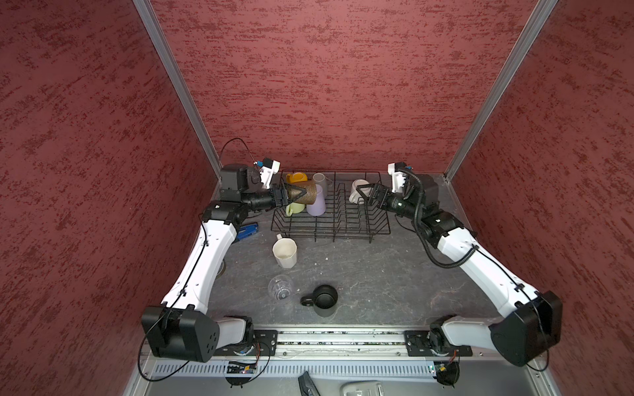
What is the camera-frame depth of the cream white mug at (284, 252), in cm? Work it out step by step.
Edge pixels: (284, 237), (284, 268)
True size: about 10.7 cm
Size in pixels = 268 - 237 = 31 px
Focal length: about 240 px
Depth = focal length * true size / size in pixels = 240 * 10.7 / 31 = 82.8 cm
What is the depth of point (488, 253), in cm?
49.4
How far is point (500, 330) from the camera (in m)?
0.452
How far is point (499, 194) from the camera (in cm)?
93.2
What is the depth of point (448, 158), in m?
1.204
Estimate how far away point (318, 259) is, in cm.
94.0
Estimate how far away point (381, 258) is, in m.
0.948
